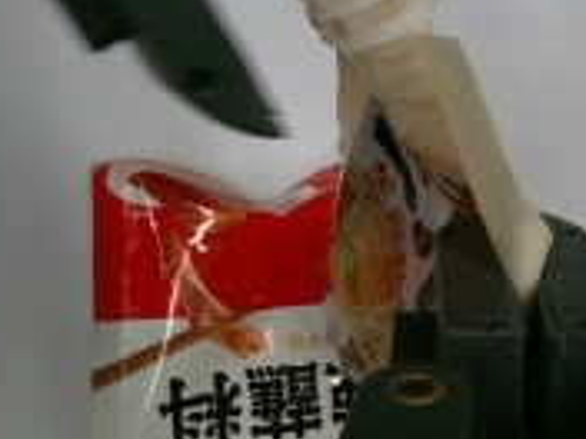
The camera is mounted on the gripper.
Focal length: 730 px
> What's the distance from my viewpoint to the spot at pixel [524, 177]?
Maybe 29.9 centimetres.
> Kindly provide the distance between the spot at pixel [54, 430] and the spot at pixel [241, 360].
6.5 centimetres
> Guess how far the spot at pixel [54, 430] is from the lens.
26.3 centimetres, roughly.
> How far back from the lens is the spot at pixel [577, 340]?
Somewhere near 7.2 centimetres.
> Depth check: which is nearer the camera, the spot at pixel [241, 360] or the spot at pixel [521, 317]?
The spot at pixel [521, 317], by the look of it.
